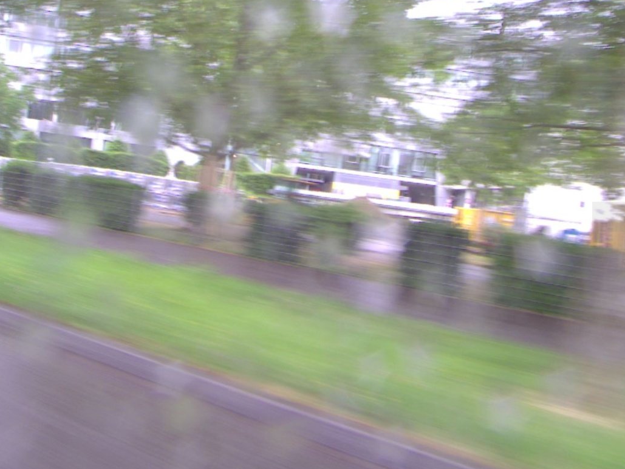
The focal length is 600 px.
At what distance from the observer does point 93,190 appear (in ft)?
63.1

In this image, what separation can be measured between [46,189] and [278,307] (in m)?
14.6

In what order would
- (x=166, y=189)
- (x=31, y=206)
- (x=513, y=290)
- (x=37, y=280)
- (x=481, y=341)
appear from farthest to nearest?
(x=166, y=189), (x=31, y=206), (x=513, y=290), (x=481, y=341), (x=37, y=280)

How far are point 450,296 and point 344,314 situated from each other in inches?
188

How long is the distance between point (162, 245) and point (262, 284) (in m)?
6.50

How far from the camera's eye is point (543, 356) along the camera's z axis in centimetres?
753

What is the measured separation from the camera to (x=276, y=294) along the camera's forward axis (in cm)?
1029

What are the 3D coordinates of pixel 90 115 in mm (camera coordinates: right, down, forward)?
(-7960, -4113, 21067)

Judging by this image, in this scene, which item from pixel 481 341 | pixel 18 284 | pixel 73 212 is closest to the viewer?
pixel 18 284

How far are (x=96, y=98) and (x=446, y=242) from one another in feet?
43.6

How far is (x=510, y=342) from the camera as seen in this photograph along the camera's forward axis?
8.18m

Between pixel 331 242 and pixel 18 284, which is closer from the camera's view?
pixel 18 284

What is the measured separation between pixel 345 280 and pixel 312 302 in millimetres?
3896

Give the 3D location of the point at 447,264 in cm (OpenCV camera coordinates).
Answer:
(297, 63, 1339)

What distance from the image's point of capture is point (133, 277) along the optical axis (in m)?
9.03

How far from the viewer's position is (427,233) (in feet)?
44.6

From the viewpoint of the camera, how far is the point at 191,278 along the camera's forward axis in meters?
9.96

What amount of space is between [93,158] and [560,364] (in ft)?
144

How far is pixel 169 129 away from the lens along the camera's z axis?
26677 millimetres

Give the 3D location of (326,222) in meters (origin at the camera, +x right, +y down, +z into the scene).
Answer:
(0.34, -0.29, 14.90)

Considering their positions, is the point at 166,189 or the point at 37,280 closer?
the point at 37,280

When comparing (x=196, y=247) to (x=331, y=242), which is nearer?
(x=331, y=242)

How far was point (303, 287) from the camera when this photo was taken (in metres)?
12.2
